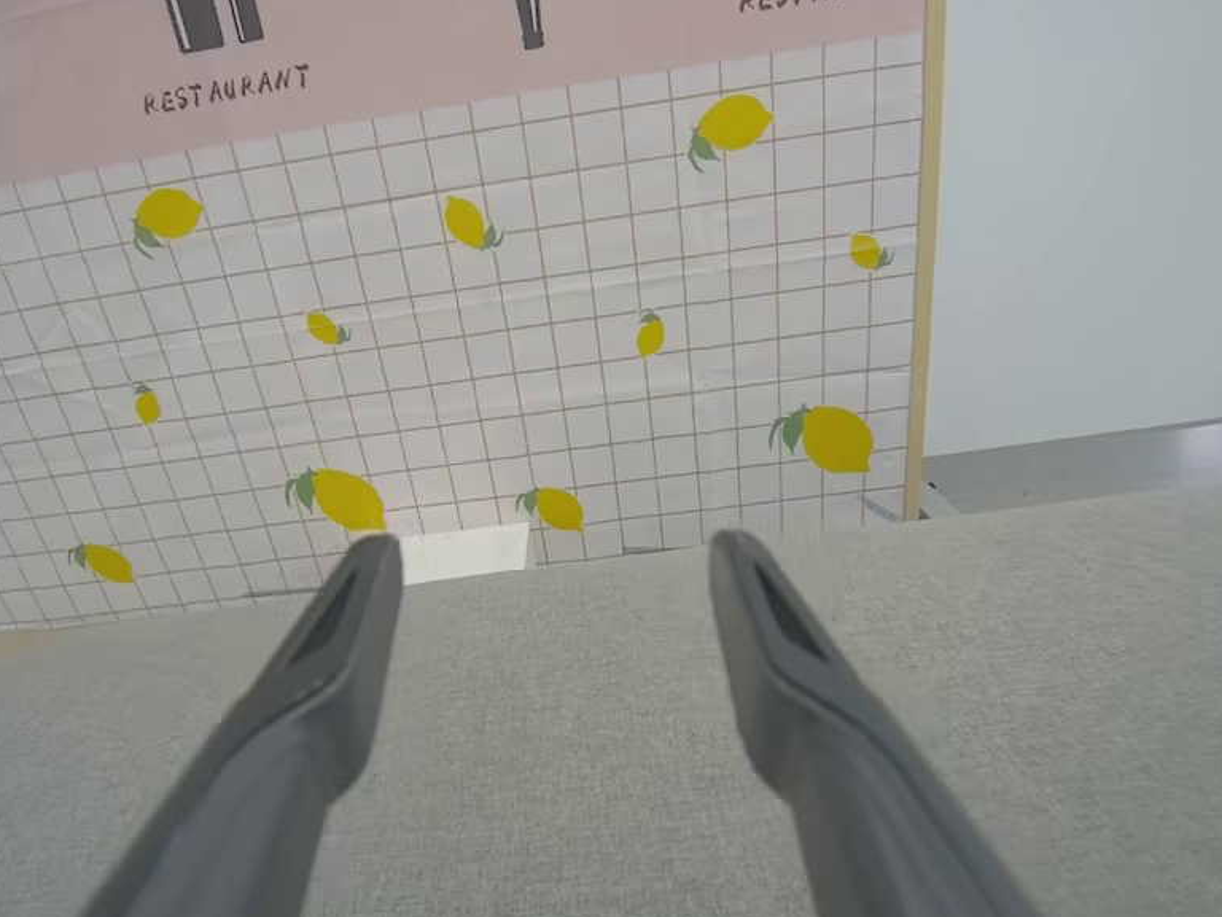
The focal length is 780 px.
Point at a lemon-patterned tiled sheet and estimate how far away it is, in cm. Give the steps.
Location: (530, 306)
Opposite edges: (348, 124), (405, 532)
Span in pixels = √((405 − 348)² + (532 − 124)²) = 412 px
True span ≈ 46.0 cm
Depth = focal length × true span / span in pixels = 780 × 46.0 / 412 = 87.1 cm
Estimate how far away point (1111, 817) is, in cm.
22.8
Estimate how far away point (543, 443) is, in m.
0.918
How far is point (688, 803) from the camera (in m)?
0.261
